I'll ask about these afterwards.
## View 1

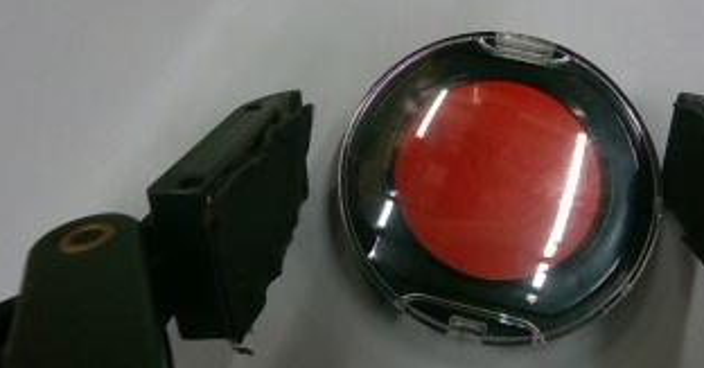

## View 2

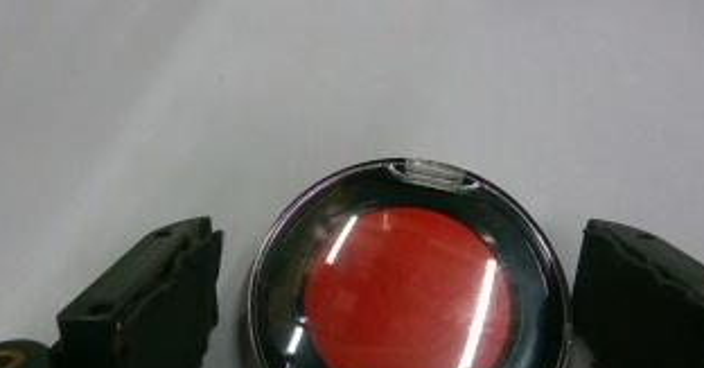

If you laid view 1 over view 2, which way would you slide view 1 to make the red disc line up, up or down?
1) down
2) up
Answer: 1) down
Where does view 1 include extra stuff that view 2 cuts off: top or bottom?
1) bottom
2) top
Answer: 1) bottom
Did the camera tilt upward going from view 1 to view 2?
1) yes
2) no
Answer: 1) yes
